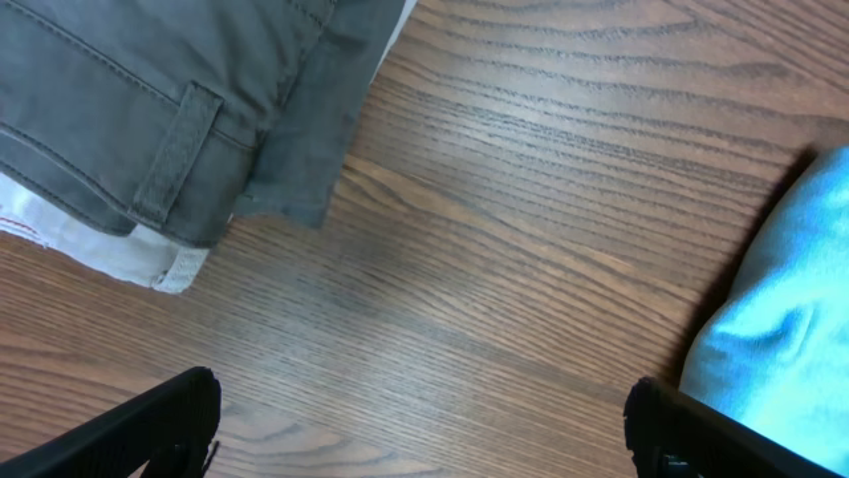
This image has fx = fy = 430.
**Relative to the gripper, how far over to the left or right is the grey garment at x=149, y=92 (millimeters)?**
84mm to the left to line up with the grey garment at x=149, y=92.

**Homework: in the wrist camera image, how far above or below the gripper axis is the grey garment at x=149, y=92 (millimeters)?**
It's 56mm up.

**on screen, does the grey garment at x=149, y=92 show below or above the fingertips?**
The grey garment at x=149, y=92 appears above the fingertips in the image.

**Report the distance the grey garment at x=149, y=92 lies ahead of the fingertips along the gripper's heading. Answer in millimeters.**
About 66mm.

